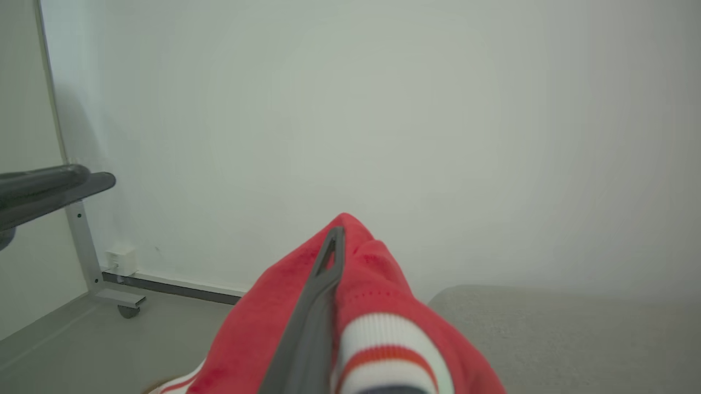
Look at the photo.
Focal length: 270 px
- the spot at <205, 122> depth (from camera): 75.4 cm
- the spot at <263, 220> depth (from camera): 81.8 cm
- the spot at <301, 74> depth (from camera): 66.7 cm
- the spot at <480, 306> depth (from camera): 43.9 cm
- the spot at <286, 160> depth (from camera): 74.6 cm
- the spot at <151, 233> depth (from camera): 91.8 cm
